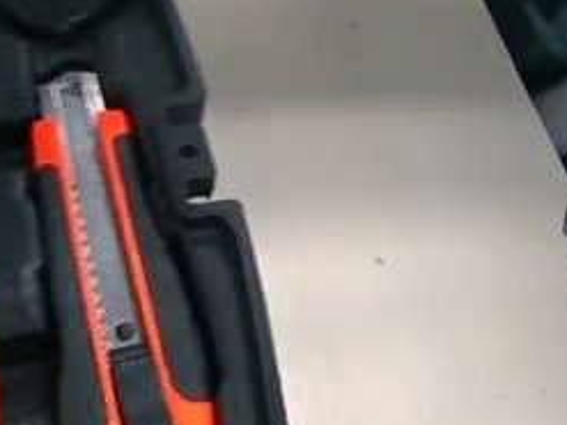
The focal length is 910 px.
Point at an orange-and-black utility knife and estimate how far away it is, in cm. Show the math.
Pixel: (138, 416)
Endpoints: (61, 347), (199, 335)
Span in the image = sqrt((199 - 61)^2 + (347 - 335)^2) = 139 px
True span: about 3.5 cm
Depth = focal length * true span / span in the image = 910 * 3.5 / 139 = 22.9 cm
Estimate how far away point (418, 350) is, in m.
0.244
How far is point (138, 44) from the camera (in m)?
0.291
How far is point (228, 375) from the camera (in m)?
0.221
